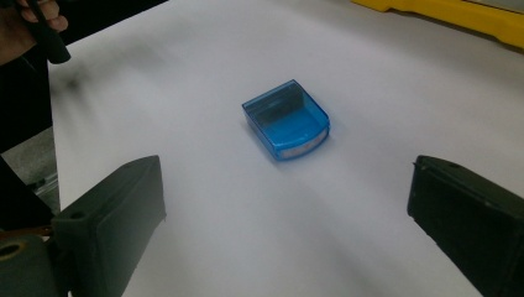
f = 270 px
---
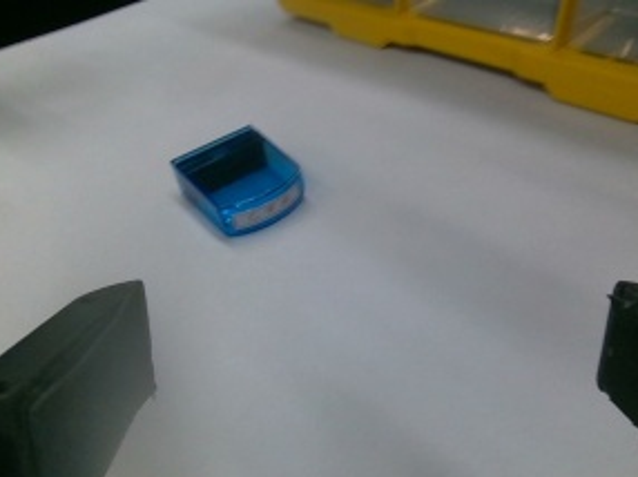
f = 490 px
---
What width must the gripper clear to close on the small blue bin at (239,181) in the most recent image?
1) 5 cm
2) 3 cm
1
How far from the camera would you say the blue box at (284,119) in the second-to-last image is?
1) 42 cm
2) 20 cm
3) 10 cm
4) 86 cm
2
